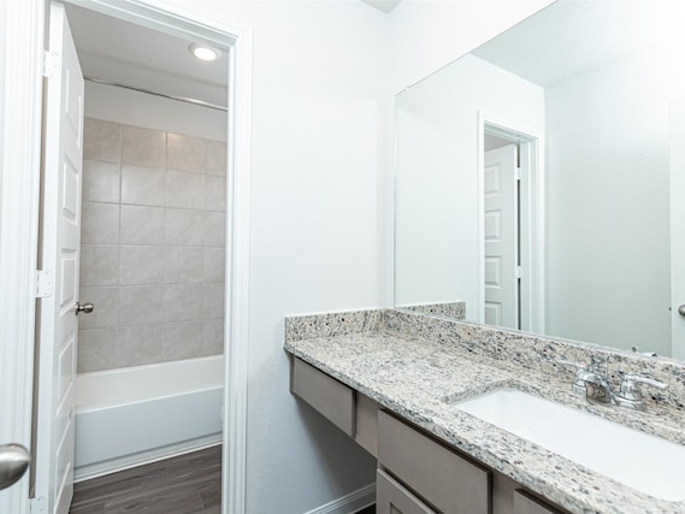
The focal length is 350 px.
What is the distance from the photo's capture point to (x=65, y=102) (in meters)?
1.26

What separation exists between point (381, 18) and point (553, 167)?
1156 millimetres

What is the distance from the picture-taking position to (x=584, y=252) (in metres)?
1.09

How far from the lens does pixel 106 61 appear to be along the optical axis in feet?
6.92

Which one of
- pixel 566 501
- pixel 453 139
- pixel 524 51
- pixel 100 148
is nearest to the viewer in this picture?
pixel 566 501

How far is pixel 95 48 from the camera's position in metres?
1.98

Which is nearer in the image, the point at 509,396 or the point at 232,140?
the point at 509,396

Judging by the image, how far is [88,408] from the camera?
1821 mm

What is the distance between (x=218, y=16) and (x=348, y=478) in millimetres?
1990

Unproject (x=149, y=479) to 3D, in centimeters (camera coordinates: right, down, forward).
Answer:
(-100, 116, 180)

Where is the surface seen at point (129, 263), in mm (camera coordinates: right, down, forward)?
(-1520, 43, 2466)

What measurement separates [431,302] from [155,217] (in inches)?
82.5

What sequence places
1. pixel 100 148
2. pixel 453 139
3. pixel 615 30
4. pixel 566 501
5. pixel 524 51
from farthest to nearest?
pixel 100 148 → pixel 453 139 → pixel 524 51 → pixel 615 30 → pixel 566 501

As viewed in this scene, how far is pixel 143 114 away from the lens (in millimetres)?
2497

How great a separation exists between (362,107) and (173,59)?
1.30 m

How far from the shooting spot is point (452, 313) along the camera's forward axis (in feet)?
4.85

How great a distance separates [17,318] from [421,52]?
1802 mm

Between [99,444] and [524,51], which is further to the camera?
[99,444]

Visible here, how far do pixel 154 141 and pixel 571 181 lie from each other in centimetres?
260

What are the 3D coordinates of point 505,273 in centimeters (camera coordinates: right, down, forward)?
(60, 6, 133)

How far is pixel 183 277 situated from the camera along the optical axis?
2.66m

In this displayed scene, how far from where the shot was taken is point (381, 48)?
5.68 ft

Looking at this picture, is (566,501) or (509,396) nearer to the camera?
(566,501)
